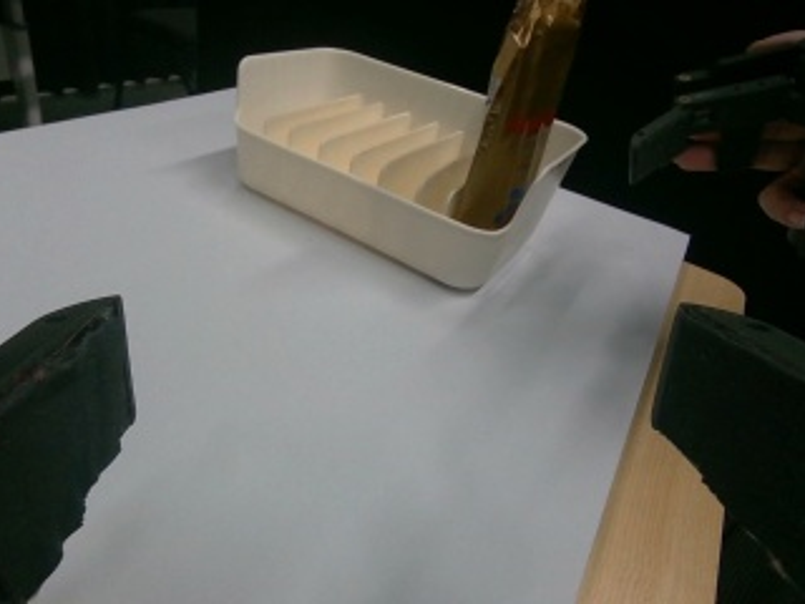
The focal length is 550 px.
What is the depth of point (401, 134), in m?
0.441
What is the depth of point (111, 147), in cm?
45.7
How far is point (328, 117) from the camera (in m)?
0.432
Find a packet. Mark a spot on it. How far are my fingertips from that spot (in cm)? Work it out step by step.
Where the fingertips would meet: at (388, 338), depth ~ 11.4 cm
Packet: at (521, 114), depth ~ 31.1 cm
Forward = object depth - fingertip depth = 31.1 - 11.4 = 19.7 cm
Right of the fingertips ~ 9.3 cm
Down from the fingertips ~ -11.5 cm
Total distance = sqrt(forward**2 + right**2 + down**2) = sqrt(19.7**2 + 9.3**2 + (-11.5)**2) = 24.6 cm
